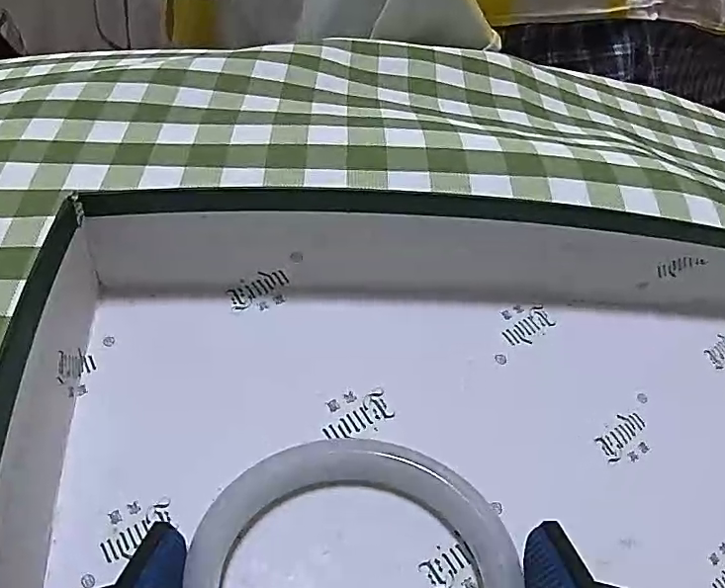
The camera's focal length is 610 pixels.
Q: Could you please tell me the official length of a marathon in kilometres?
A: About 42.2 kilometres
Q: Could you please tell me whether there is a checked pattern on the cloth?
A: Yes, it is checked
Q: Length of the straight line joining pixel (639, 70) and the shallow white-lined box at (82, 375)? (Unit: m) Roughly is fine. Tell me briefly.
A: Best guess: 0.51 m.
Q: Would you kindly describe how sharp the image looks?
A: Somewhat soft and slightly grainy
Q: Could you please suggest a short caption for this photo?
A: Pale ring in an open box
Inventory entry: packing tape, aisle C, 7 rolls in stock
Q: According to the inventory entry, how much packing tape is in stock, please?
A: 7 rolls
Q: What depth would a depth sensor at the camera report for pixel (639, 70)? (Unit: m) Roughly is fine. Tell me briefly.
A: Roughly 0.47 m from the viewpoint.
